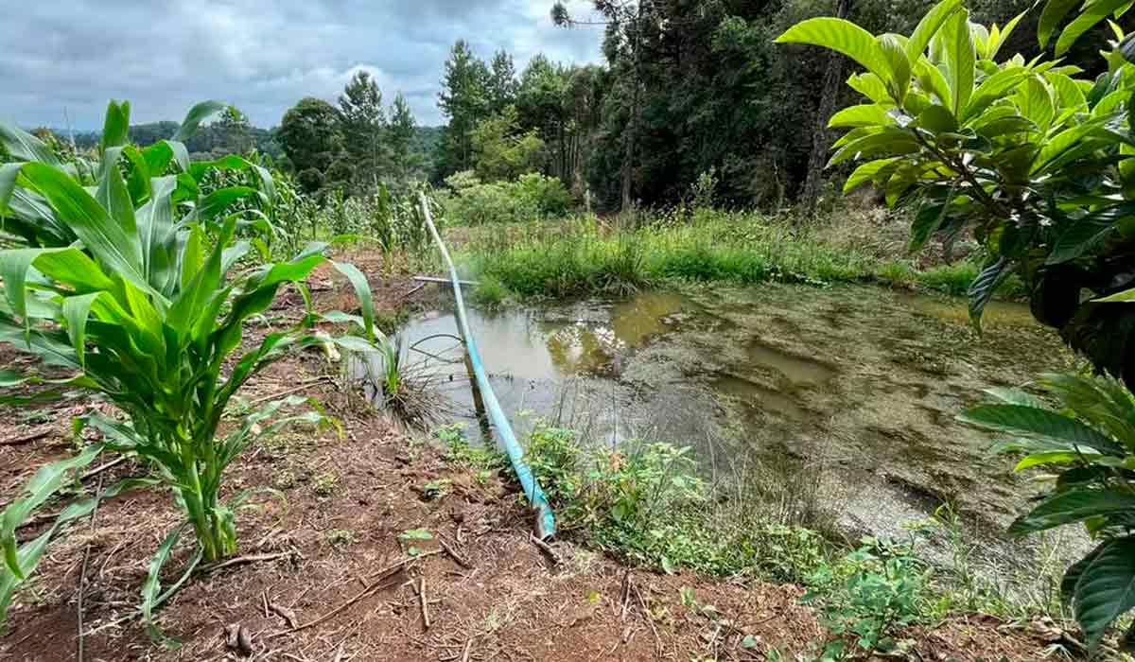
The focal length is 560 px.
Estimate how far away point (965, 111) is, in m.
0.76
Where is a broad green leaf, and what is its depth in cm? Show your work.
Position in the image: (1038, 426)
Endpoints: (966, 410), (1122, 448)
Apparent span = sqrt((1122 - 966)**2 + (448 - 410)**2) = 161 px
True span ~ 22.0 cm
Distance from the camera = focal length * true span / apparent span = 560 * 22.0 / 161 = 76.5 cm
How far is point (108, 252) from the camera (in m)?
0.95
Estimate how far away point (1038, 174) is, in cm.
76.8
